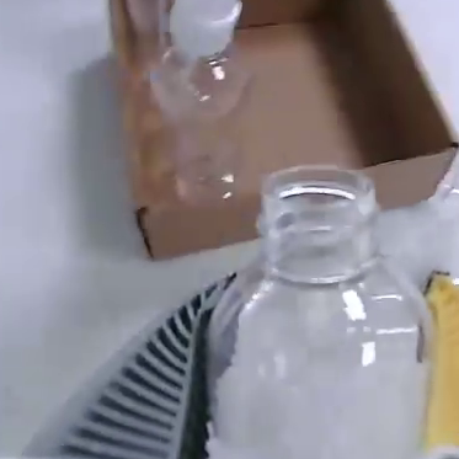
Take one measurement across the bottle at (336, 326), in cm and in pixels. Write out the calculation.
Physical size ≈ 5.3 cm
Edge pixels: (209, 325), (430, 327)
Size in the image = sqrt((430 - 209)^2 + (327 - 325)^2) = 221 px
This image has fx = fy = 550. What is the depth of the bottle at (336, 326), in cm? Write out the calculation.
Distance from the camera = focal length * physical size / size in the image = 550 * 5.3 / 221 = 13.2 cm
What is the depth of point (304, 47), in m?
0.389
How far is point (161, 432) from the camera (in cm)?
10.4
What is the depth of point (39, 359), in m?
0.256
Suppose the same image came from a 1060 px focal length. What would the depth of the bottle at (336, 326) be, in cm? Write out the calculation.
Distance from the camera = focal length * physical size / size in the image = 1060 * 5.3 / 221 = 25.4 cm
